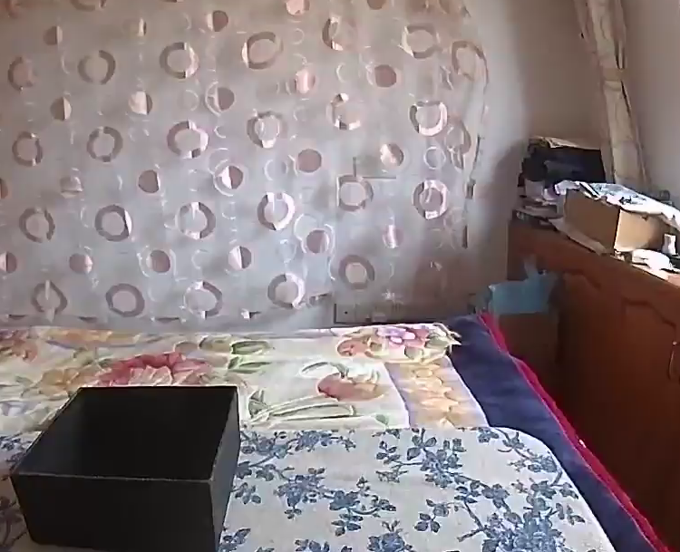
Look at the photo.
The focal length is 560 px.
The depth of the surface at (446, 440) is 0.44 meters.
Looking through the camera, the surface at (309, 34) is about 2.05 meters away.
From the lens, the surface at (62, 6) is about 1.87 meters away.
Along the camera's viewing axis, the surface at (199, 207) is 2.13 meters out.
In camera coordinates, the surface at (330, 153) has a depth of 2.16 meters.
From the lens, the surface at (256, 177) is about 2.14 meters away.
